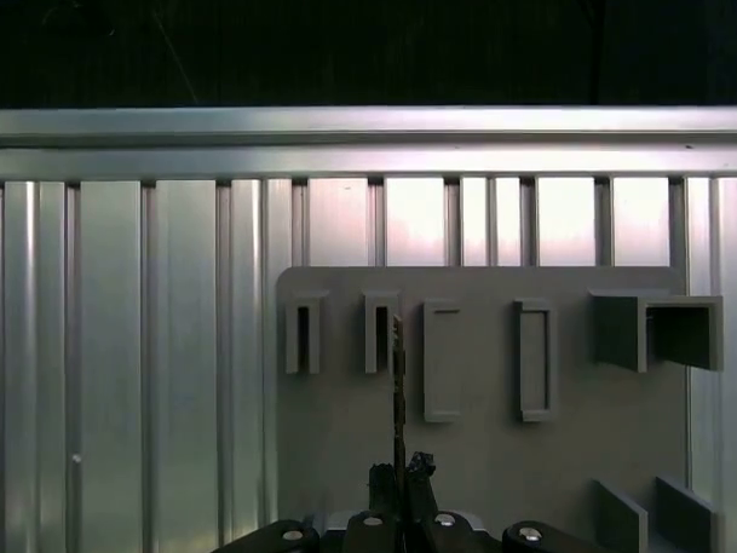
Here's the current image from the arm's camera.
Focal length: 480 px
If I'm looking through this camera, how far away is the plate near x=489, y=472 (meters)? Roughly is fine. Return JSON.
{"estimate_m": 0.24}
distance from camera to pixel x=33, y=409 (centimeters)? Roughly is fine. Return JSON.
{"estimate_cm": 24}
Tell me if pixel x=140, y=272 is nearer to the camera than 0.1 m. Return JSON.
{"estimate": false}
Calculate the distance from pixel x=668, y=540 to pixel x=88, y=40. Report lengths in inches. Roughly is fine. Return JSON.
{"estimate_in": 51}
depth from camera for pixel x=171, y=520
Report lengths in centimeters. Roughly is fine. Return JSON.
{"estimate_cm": 24}
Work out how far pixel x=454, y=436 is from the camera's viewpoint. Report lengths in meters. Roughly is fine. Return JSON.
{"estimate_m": 0.24}
